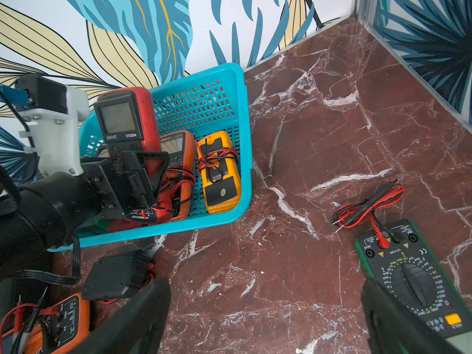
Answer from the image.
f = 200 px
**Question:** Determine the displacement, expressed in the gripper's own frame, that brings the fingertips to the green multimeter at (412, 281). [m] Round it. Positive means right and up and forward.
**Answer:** [+0.18, -0.12, +0.10]

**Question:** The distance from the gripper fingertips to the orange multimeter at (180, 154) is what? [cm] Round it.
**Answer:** 34

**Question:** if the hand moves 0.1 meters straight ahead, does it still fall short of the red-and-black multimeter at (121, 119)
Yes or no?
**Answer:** Yes.

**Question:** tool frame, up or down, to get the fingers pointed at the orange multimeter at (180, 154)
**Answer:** down

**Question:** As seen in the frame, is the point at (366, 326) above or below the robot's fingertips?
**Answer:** Below.

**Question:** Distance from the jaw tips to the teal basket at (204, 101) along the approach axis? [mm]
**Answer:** 353

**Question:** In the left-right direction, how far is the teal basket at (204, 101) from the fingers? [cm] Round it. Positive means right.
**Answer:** -12

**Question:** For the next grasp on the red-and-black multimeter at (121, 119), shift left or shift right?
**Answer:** left

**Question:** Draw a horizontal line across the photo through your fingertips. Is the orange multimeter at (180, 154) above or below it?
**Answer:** Above.

